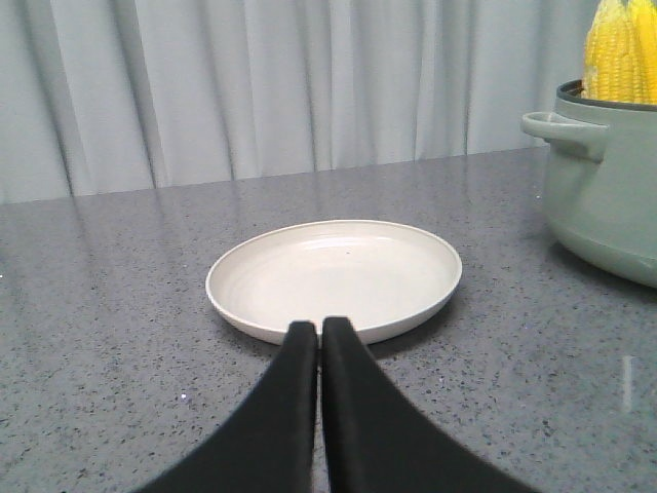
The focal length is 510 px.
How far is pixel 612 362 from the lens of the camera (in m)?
0.308

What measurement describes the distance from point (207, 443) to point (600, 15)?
493 millimetres

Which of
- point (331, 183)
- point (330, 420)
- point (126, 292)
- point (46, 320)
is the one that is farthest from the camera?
point (331, 183)

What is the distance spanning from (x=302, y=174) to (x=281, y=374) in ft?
2.339

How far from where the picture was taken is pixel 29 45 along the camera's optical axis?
0.717 metres

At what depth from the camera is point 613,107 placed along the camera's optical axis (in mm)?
345

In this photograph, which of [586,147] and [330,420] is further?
[586,147]

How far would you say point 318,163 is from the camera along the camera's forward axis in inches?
31.76

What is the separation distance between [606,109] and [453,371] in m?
0.206

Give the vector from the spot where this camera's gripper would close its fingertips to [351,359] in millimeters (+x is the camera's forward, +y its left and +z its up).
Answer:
(-26, -6, 5)

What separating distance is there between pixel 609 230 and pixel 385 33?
497 mm

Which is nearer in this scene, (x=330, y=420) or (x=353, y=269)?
(x=330, y=420)

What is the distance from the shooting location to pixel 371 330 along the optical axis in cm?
31.5

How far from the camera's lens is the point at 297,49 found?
0.740 m

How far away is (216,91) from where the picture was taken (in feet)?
2.479

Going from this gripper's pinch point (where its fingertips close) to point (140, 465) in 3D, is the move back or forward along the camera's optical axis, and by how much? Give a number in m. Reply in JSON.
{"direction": "forward", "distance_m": 0.145}

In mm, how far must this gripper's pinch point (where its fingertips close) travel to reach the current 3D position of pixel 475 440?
179

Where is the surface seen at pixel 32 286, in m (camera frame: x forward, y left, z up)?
(0.489, 0.271, -0.056)

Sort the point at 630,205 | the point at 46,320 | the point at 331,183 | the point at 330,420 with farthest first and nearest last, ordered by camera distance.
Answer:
the point at 331,183, the point at 46,320, the point at 630,205, the point at 330,420

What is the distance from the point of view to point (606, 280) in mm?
396

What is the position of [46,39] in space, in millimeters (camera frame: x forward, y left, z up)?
(722, 381, 265)

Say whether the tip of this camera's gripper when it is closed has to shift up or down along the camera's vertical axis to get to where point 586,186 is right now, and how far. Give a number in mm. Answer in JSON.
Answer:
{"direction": "up", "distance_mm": 60}

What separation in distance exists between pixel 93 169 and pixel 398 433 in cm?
78.8

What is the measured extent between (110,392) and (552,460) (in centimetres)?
25.5

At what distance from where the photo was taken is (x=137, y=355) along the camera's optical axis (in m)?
0.360

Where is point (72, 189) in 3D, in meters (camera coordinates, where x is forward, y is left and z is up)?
(0.790, 0.377, 0.058)
